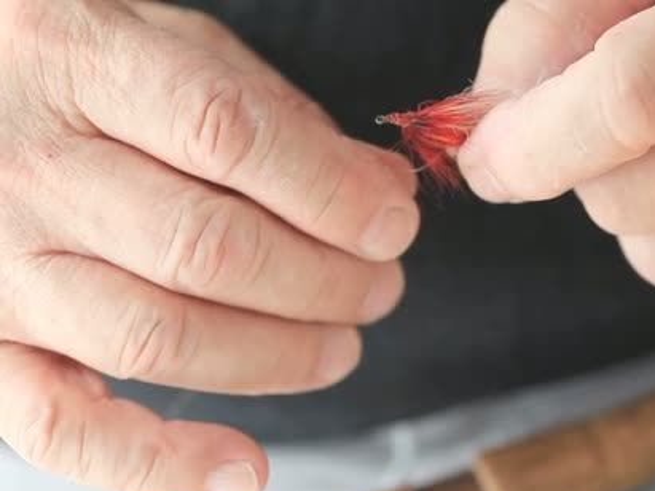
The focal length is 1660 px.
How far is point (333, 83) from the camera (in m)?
0.388
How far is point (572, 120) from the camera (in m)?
0.288
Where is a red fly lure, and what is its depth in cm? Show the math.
Pixel: (440, 133)
Endpoints: (416, 160), (480, 91)
Size in the image = √((480 - 416)² + (160 - 91)²) = 94 px
Actual size ≈ 1.8 cm
Depth = focal length × actual size / size in the image = 1660 × 1.8 / 94 = 31.8 cm
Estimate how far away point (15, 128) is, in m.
0.316
